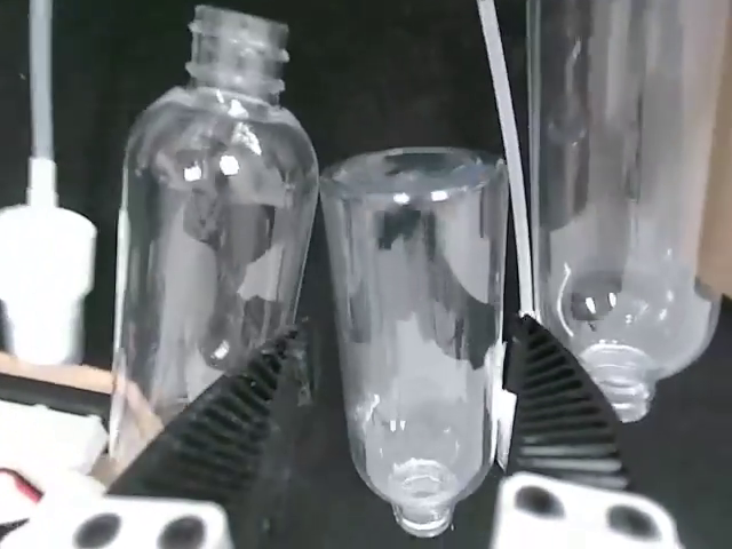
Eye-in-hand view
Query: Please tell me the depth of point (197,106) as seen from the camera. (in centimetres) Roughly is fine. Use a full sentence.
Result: The camera sees point (197,106) at a depth of 12 cm.
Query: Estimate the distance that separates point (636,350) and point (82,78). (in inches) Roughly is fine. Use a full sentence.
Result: The segment joining point (636,350) and point (82,78) has a length of 6 in.
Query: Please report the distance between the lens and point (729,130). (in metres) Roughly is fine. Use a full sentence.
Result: The distance between the lens and point (729,130) is 0.12 m.
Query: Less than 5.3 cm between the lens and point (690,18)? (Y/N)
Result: N.
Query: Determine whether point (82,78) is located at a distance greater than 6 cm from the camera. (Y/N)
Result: Y.
